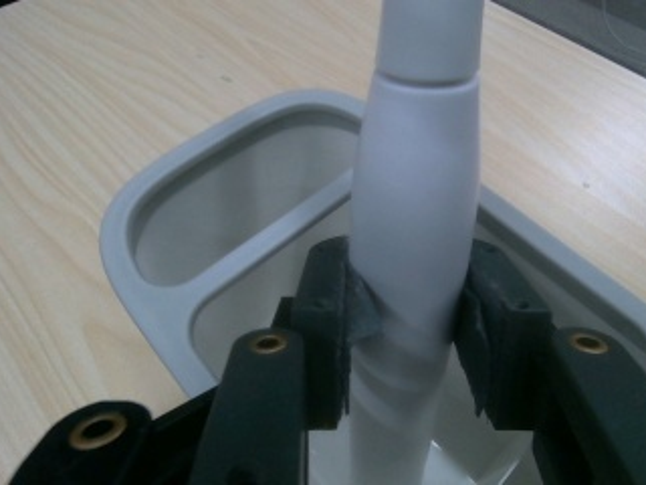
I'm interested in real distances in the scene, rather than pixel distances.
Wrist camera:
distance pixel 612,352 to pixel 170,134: 26 cm
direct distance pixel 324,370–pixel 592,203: 22 cm
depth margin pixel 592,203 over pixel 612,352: 17 cm
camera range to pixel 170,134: 27 cm
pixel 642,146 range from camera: 25 cm
